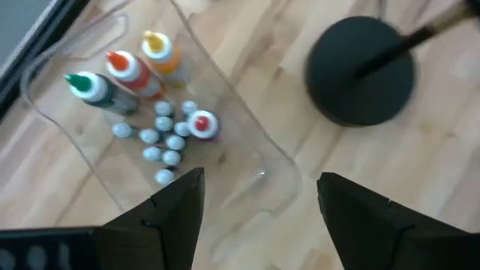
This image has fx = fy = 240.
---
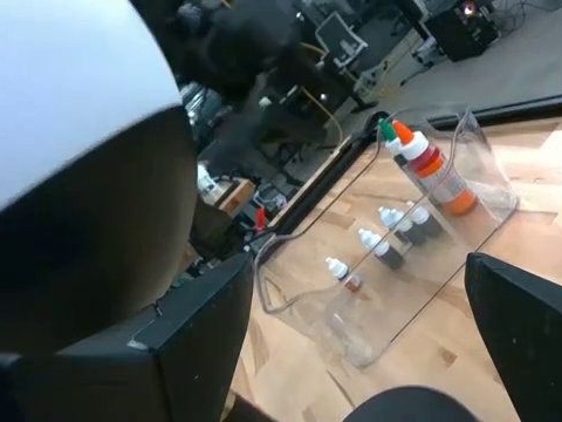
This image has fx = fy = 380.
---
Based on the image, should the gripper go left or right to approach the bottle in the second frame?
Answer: right
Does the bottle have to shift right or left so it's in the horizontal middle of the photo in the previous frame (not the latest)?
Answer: right
